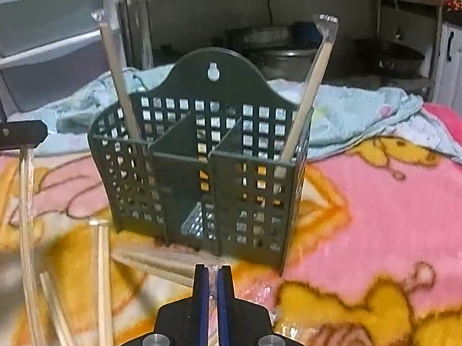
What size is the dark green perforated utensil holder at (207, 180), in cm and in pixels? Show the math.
Physical size: about 17.5 cm
Edges: (176, 242), (222, 49)
Size in pixels = sqrt((222 - 176)^2 + (242 - 49)^2) = 198 px
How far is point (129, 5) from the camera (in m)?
0.74
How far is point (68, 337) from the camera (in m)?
0.23
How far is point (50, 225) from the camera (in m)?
0.34
